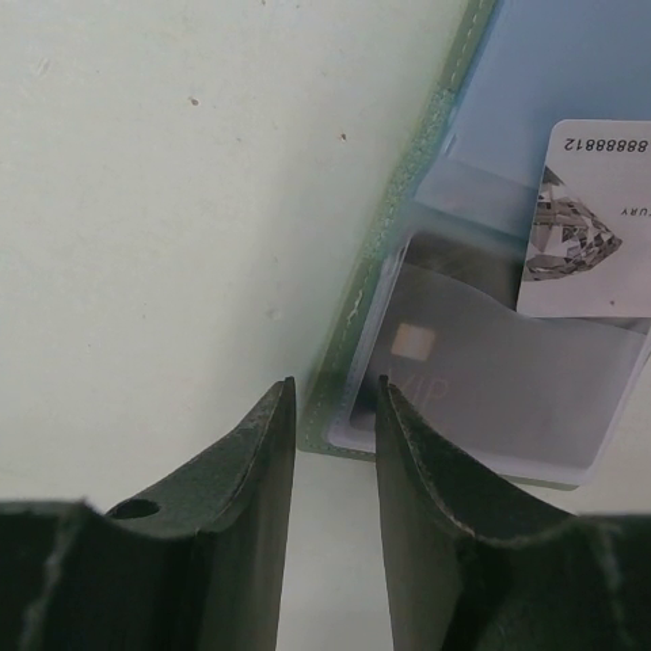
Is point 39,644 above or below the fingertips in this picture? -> below
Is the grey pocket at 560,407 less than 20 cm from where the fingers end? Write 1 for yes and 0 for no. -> 1
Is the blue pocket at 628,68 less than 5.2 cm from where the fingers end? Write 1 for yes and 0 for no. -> 0
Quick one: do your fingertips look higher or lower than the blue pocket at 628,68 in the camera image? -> lower
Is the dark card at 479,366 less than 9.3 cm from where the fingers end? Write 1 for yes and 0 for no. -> 1
